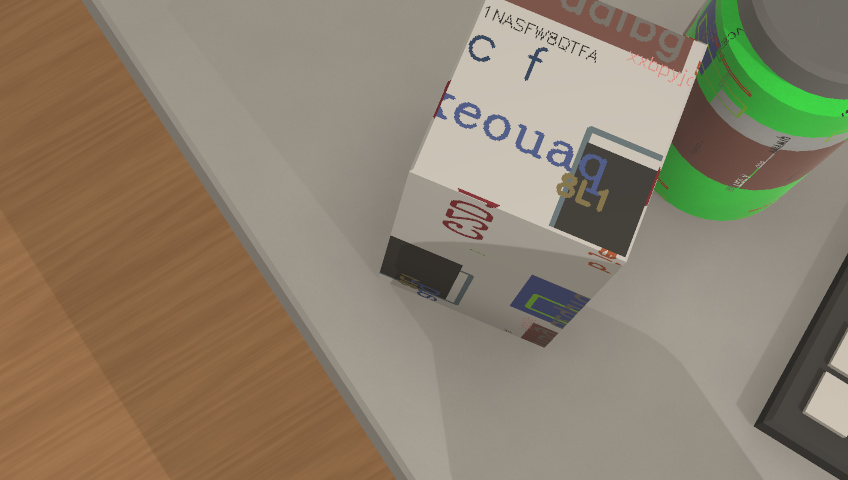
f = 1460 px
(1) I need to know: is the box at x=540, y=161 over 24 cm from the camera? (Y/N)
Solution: Y
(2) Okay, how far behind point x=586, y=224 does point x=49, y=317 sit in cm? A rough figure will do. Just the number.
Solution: 89
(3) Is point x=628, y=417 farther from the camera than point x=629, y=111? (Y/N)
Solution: Y
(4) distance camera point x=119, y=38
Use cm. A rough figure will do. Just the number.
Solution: 52
